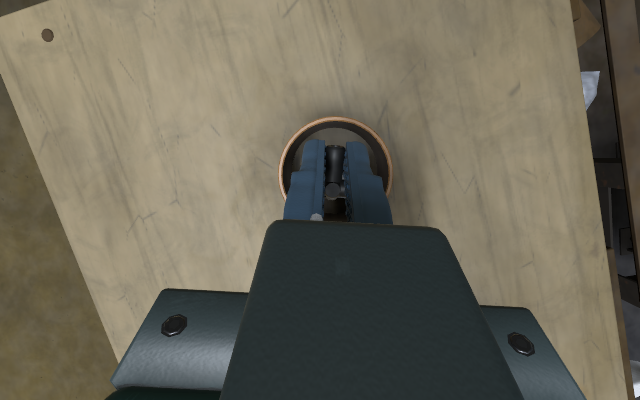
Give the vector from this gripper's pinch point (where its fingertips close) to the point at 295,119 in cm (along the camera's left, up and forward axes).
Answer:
(2.8, 3.8, 6.7)

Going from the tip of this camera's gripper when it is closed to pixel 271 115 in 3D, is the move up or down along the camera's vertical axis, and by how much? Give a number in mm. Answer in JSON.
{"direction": "up", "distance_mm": 41}

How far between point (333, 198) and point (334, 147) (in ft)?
0.097

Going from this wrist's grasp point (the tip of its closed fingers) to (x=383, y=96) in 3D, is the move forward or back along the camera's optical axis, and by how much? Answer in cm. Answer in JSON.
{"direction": "forward", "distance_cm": 6.2}

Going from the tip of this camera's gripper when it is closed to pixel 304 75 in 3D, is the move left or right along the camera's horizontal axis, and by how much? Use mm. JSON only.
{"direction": "left", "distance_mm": 20}

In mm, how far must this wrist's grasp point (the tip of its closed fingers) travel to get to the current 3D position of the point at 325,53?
104

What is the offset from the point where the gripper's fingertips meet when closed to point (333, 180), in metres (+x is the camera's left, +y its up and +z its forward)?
(0.001, -0.015, -0.004)

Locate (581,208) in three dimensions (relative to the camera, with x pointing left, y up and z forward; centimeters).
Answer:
(-20.9, -0.7, 23.6)

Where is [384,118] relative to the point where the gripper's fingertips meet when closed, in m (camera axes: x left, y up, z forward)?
(-0.042, 0.038, 0.064)

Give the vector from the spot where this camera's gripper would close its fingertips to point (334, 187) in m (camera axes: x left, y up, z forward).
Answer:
(0.000, -0.019, -0.003)

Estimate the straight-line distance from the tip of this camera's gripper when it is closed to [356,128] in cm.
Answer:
4.6

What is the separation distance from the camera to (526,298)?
249 mm

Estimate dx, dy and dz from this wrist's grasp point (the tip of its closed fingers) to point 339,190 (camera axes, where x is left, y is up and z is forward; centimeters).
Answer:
(-0.3, -2.1, -0.3)

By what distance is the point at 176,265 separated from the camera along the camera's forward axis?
25.5cm

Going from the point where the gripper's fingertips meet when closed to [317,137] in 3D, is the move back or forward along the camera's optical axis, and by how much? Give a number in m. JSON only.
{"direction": "forward", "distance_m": 0.068}

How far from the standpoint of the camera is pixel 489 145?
0.231m

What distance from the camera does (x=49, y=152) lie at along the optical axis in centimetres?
24.4

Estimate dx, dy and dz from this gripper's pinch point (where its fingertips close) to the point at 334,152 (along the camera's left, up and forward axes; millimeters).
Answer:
(1, -1, -9)
